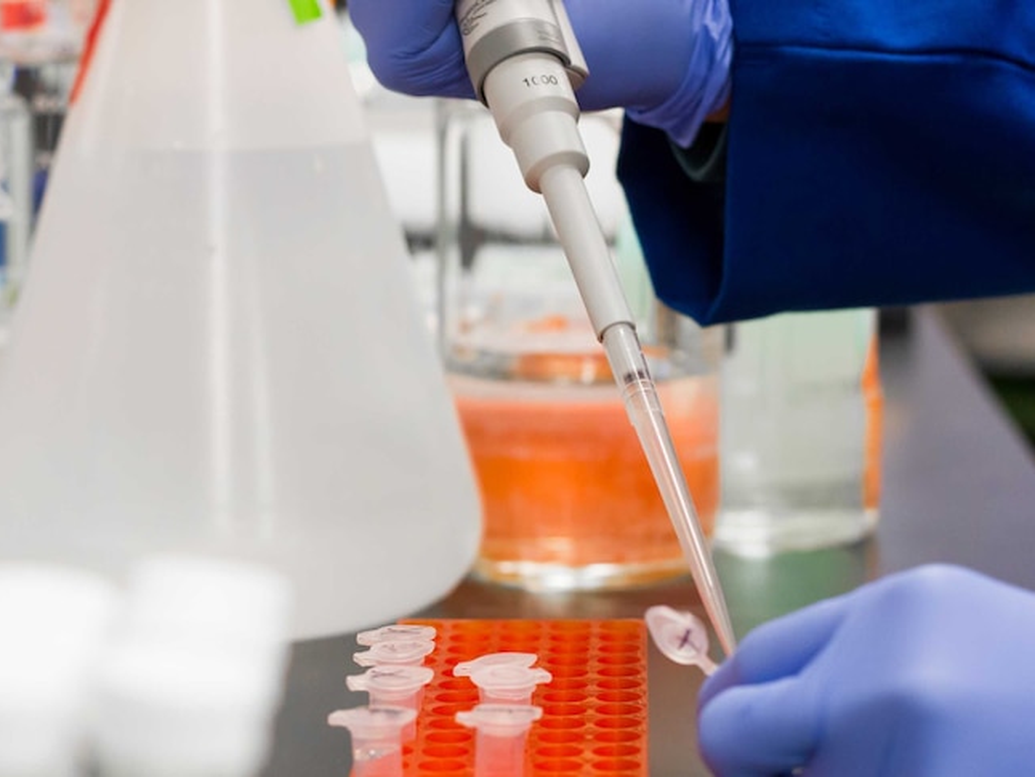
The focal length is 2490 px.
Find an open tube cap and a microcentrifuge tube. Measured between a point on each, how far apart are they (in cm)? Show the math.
Open tube cap: pixel (374, 723), depth: about 47.7 cm
Microcentrifuge tube: pixel (394, 688), depth: about 48.5 cm
Gap across the image: about 0.7 cm
Depth gap = 48.5 - 47.7 = 0.8 cm
Distance = sqrt(gap across the image^2 + depth gap^2) = sqrt(0.7^2 + 0.8^2) = 1.1 cm
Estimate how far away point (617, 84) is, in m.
0.652
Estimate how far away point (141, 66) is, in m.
0.623
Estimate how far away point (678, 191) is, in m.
0.700
